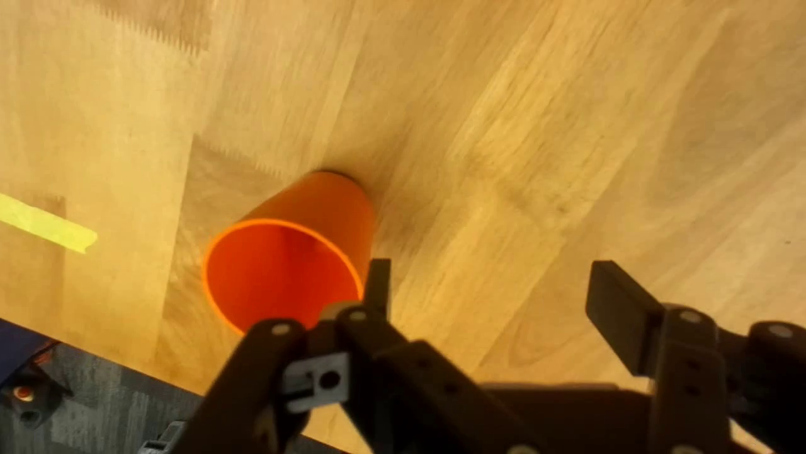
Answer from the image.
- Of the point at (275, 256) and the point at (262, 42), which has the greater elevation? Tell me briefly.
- It's the point at (275, 256).
